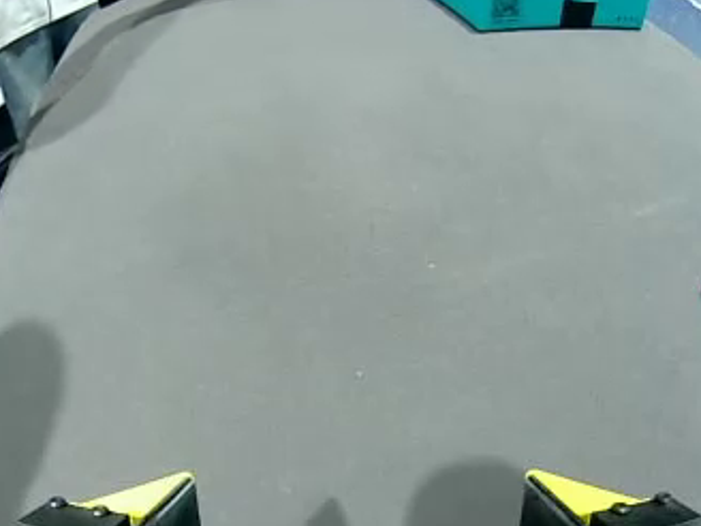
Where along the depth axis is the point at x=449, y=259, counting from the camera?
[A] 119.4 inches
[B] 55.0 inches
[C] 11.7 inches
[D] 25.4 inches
C
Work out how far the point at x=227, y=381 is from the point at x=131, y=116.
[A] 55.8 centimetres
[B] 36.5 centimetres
B
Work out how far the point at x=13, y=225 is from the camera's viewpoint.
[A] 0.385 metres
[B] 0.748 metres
A
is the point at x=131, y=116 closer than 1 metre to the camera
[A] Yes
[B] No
A
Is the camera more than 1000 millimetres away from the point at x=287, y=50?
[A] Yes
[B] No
B
